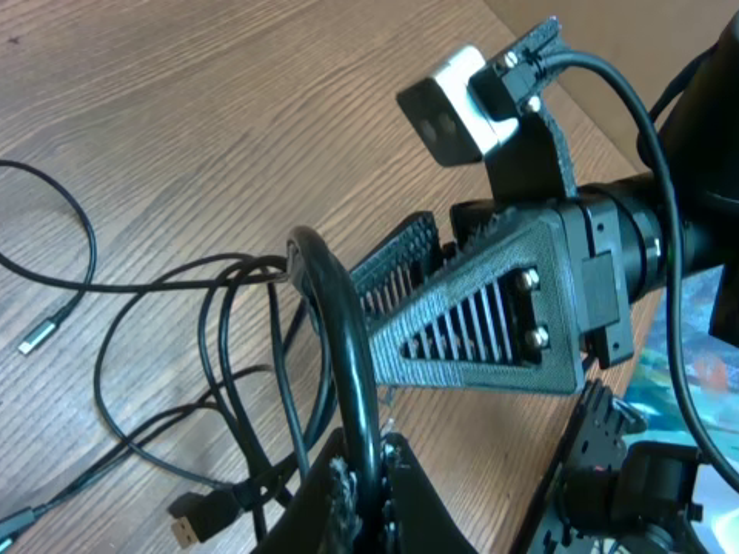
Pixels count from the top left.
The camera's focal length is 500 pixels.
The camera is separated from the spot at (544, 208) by 7 inches.
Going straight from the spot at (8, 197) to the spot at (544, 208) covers 17 inches.
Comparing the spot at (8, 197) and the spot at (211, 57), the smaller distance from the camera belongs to the spot at (8, 197).
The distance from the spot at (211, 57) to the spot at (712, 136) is 20 inches.
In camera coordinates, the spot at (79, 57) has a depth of 19 inches.
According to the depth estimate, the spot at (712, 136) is 7 inches from the camera.
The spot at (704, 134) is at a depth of 7 inches.
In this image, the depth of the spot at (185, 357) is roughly 17 inches.
